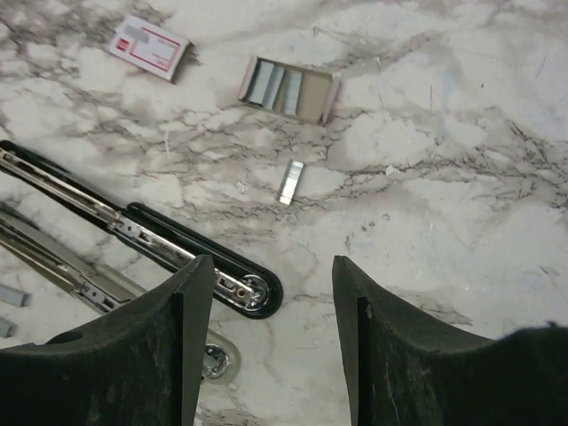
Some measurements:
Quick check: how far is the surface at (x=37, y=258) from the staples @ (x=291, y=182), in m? Straight line: 0.227 m.
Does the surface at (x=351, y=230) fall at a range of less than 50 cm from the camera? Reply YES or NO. YES
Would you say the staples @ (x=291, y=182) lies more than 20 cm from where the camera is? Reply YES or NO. YES
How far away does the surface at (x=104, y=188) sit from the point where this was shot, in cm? I'd estimate 35.0 cm.
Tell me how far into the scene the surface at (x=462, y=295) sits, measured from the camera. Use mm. Around 288 mm.
